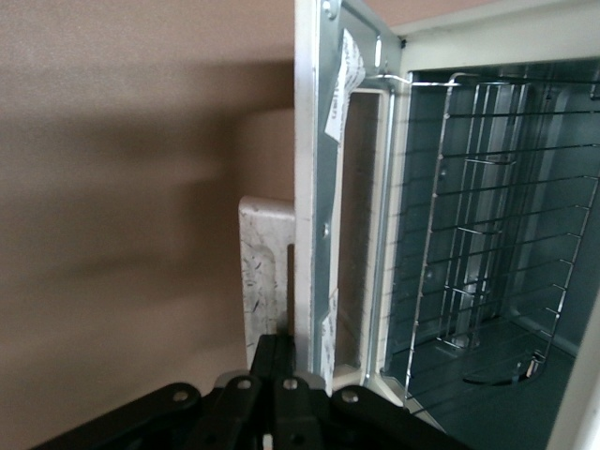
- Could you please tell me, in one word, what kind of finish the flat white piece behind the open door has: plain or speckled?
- Speckled
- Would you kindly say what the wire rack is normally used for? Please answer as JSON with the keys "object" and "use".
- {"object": "wire rack", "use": "holding food while it cooks"}
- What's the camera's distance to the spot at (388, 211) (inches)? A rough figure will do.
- roughly 11 in
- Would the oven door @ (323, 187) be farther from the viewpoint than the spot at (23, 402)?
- nope
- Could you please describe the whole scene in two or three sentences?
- A small oven-like appliance stands open, with its door swung out and metal wire racks visible inside. A black gripper reaches in from the bottom of the view, and a plain brownish surface with soft shadows fills the left side.
